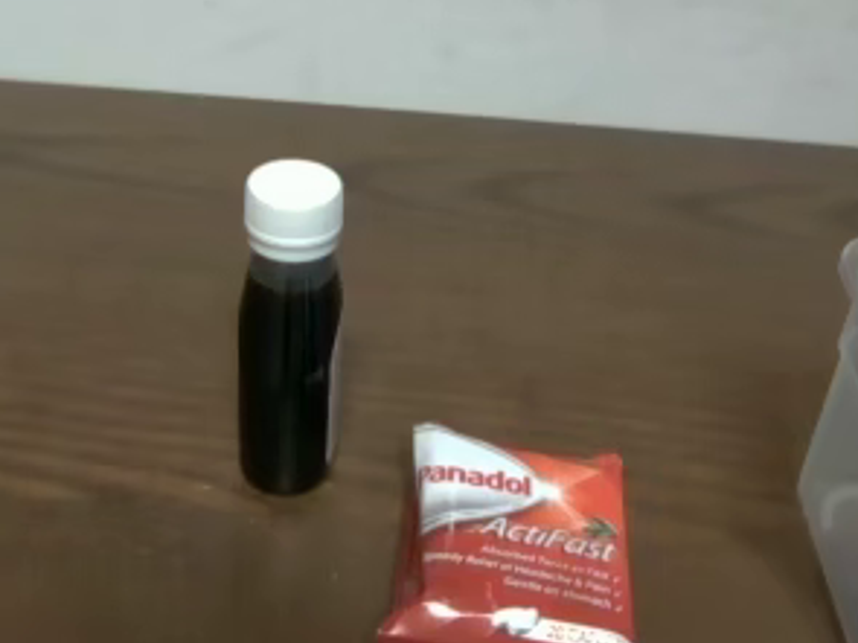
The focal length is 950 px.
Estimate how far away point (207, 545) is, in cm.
30.5
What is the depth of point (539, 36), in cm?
57.3
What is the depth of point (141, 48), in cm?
58.3
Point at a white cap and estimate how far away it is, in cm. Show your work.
Position in the image: (295, 187)
Edge pixels: (293, 161), (293, 260)
Span in pixels = 260 - 161 = 99 px
Physical span ≈ 3.0 cm
Depth = focal length × physical span / span in pixels = 950 × 3.0 / 99 = 28.8 cm
